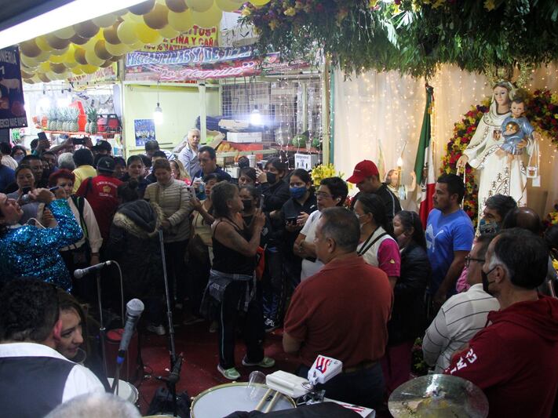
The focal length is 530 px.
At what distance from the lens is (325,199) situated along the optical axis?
4.46 m

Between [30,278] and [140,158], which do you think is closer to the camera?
[30,278]

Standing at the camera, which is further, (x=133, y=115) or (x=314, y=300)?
(x=133, y=115)

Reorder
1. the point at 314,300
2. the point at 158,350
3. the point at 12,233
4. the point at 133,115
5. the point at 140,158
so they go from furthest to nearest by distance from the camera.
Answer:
the point at 133,115, the point at 140,158, the point at 158,350, the point at 12,233, the point at 314,300

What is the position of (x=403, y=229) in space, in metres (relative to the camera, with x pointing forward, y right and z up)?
(3.72, 0.87, -0.14)

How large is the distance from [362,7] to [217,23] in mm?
1463

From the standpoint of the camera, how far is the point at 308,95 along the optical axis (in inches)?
335

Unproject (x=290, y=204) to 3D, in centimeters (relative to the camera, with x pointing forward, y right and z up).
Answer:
(504, 11, 4)

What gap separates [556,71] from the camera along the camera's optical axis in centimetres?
608

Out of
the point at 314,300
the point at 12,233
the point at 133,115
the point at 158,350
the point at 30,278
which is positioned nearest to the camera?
the point at 30,278

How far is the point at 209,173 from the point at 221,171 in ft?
0.56

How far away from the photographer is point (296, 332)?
2587 mm

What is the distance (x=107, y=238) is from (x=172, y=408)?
3156 millimetres

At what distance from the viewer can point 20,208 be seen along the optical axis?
13.4ft

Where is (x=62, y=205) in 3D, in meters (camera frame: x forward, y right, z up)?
(4.13, -1.68, 0.03)

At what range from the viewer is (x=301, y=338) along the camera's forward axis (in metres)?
2.61

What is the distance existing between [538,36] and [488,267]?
315 centimetres

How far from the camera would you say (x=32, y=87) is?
15499 mm

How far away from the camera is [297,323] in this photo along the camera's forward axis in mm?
2575

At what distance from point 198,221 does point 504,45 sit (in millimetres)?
3416

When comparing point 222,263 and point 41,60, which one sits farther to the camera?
point 41,60

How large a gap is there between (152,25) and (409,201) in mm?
3995

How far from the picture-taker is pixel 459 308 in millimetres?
2544
